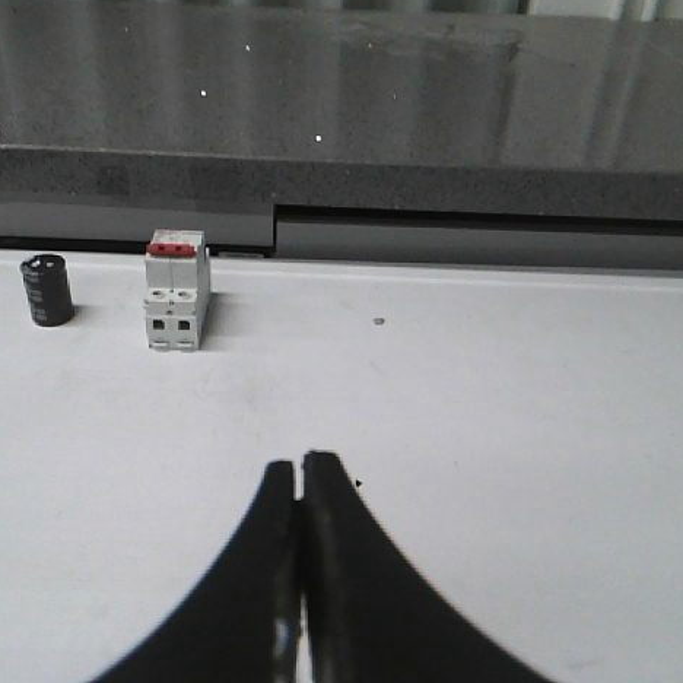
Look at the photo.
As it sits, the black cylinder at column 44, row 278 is 0.048 m tall.
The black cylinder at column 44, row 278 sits 0.501 m from the camera.
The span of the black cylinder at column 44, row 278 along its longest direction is 0.050 m.
